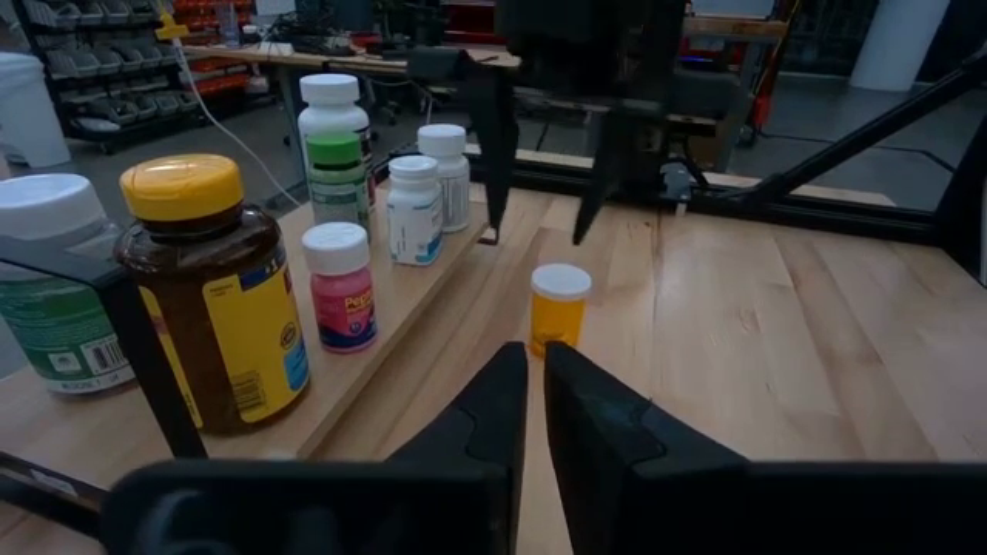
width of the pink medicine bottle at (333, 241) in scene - 3.6 centimetres.
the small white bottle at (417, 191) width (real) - 4.4 centimetres.
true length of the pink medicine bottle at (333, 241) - 8.3 centimetres.
